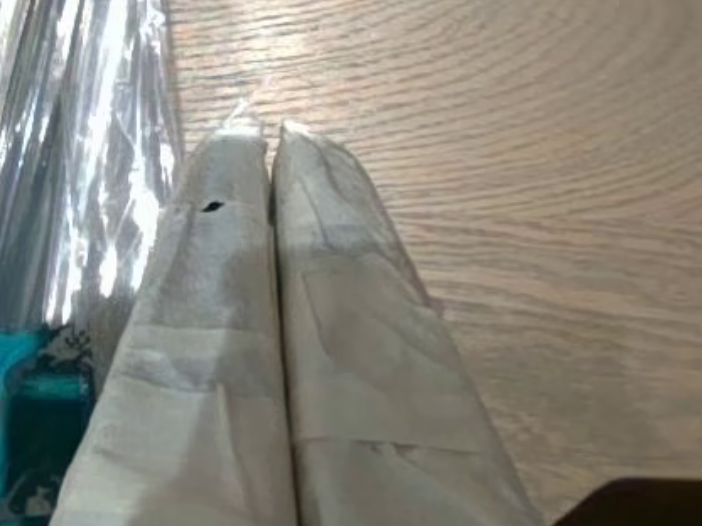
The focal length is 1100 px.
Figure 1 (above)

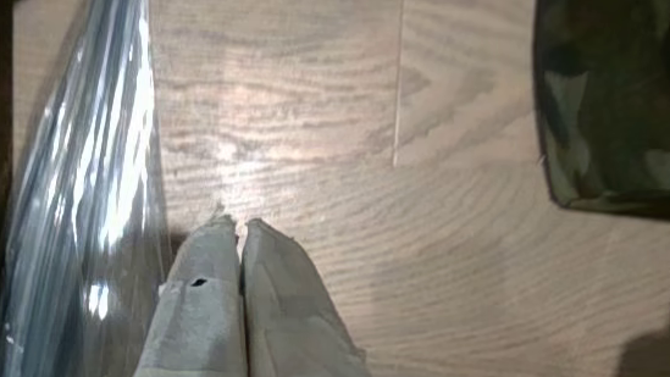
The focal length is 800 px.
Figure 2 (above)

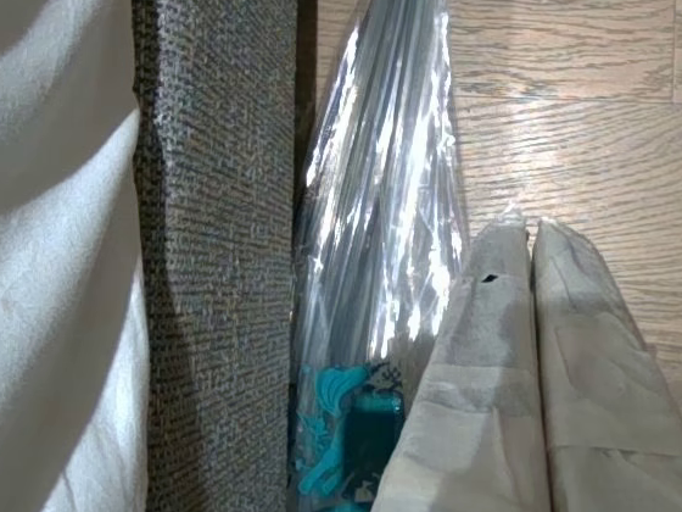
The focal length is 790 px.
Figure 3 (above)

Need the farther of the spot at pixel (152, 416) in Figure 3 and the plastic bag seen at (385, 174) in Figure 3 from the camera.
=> the plastic bag seen at (385, 174) in Figure 3
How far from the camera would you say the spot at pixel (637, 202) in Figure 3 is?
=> Roughly 57.0 cm from the viewpoint.
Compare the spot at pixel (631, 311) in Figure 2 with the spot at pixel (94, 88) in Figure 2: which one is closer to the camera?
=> The spot at pixel (94, 88) in Figure 2 is closer to the camera.
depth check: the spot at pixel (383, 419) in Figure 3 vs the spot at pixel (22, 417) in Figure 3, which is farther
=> The spot at pixel (383, 419) in Figure 3 is the more distant one.
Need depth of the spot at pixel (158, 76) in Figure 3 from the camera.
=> 29.9 cm or so.
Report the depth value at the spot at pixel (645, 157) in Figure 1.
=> 62.8 cm, roughly.
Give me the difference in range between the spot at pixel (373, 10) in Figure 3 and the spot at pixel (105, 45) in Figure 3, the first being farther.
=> The spot at pixel (373, 10) in Figure 3 is farther by 33.2 cm.
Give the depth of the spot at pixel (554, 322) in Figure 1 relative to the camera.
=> Maybe 62.8 cm.
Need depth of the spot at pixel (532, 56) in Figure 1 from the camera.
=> Approximately 61.6 cm.
